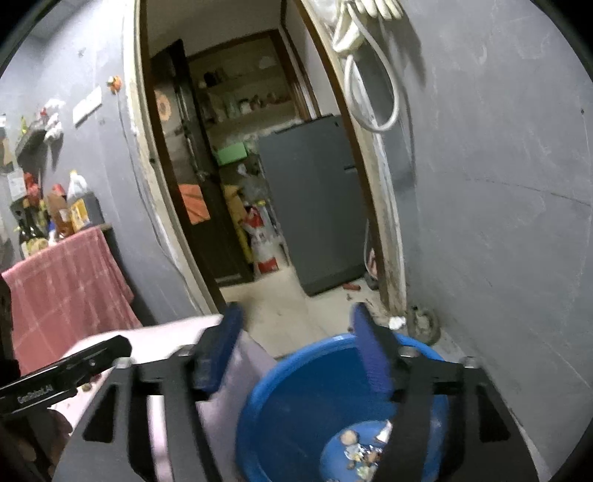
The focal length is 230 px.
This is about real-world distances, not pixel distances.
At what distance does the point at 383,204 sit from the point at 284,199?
0.473 meters

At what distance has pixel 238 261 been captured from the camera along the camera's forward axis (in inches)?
62.61

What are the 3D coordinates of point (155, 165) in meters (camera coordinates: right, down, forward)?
(-0.462, -0.273, 0.624)

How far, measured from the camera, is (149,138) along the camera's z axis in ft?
1.941

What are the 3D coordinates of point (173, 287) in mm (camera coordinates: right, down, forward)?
(-430, 143, 724)

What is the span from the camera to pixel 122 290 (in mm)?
607

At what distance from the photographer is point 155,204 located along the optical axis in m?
0.640

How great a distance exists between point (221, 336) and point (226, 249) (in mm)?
1535

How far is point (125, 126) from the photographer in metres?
0.537

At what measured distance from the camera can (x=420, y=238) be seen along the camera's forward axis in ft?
2.416

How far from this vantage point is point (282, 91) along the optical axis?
5.339 ft

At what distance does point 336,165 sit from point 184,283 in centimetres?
83.2

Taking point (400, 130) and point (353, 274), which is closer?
point (400, 130)

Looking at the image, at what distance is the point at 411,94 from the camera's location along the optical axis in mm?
477

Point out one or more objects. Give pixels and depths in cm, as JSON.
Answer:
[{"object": "floor", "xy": [282, 312], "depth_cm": 118.2}]

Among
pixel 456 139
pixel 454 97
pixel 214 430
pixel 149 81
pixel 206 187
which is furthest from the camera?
pixel 206 187

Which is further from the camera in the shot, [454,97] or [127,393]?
[454,97]

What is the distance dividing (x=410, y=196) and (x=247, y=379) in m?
0.710
